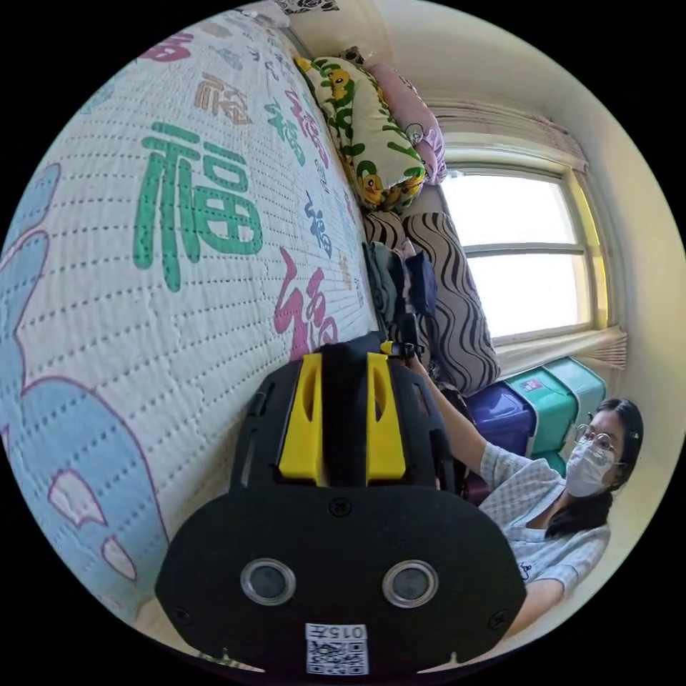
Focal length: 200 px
[request] Now find how far point <214, 434> is from point <210, 344>. I need it in meters. Digits only.
[reply] 0.057
[request] Compared with point <496, 391>, is point <284, 281> farther from the camera? Yes or no?
[reply] no
[request] Can you tell how far point <195, 366> is from the camera? I need it in meters. Digits only.
[reply] 0.099
[request] Depth check: is point <228, 296> in front of point <193, 381> from the camera's point of view? Yes or no?
[reply] no
